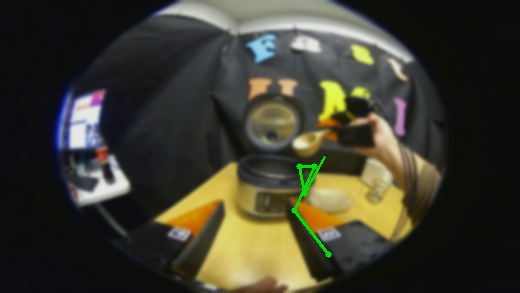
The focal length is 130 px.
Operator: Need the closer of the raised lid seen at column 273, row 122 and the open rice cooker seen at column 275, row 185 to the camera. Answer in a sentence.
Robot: Between the raised lid seen at column 273, row 122 and the open rice cooker seen at column 275, row 185, the one more in the foreground is the open rice cooker.
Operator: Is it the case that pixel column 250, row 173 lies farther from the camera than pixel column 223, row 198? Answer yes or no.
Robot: No
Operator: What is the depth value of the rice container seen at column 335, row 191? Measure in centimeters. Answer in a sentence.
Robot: The z-distance from the camera to the rice container seen at column 335, row 191 is 29.5 cm.
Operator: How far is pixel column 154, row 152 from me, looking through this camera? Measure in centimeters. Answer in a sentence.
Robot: Pixel column 154, row 152 has a depth from the camera of 57.5 cm.
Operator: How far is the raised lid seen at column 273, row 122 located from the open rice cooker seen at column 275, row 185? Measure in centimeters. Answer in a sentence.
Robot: The straight-line distance between the raised lid seen at column 273, row 122 and the open rice cooker seen at column 275, row 185 is 23.6 cm.
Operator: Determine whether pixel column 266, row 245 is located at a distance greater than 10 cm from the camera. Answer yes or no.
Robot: Yes
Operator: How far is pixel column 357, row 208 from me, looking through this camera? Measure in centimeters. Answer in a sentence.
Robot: Measured from the camera, pixel column 357, row 208 is 30.2 cm away.
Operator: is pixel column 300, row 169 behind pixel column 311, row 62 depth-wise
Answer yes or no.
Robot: No
